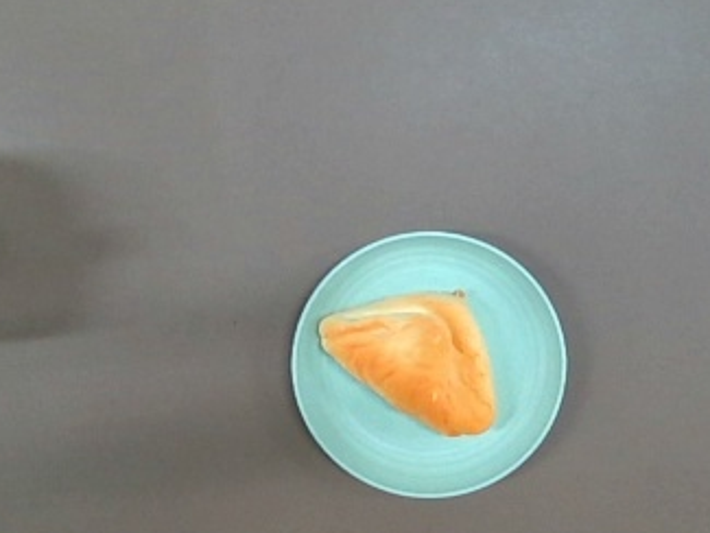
Would a 31 centimeters slot accommodate the pale green plate widthwise?
Answer: yes
Camera distance of the pale green plate?
Answer: 63.9 centimeters
